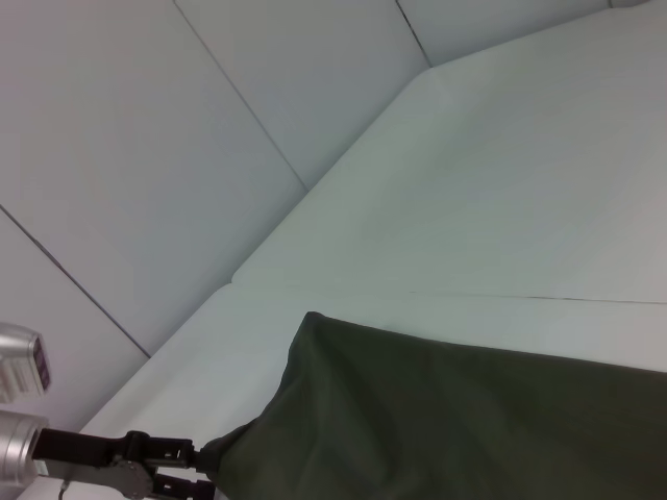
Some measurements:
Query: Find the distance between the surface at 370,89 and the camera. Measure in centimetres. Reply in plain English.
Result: From the lens, the surface at 370,89 is about 120.3 cm away.
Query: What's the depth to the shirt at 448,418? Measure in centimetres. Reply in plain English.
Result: From the lens, the shirt at 448,418 is about 49.2 cm away.
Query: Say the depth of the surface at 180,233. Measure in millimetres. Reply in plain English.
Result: The distance from the camera to the surface at 180,233 is 977 mm.
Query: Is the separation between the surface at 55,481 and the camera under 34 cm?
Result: No
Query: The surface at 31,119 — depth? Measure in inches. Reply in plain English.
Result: The camera is separated from the surface at 31,119 by 33.0 in.
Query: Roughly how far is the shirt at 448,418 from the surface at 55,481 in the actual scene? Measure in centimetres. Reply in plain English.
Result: The distance separating the shirt at 448,418 and the surface at 55,481 is roughly 55.7 cm.
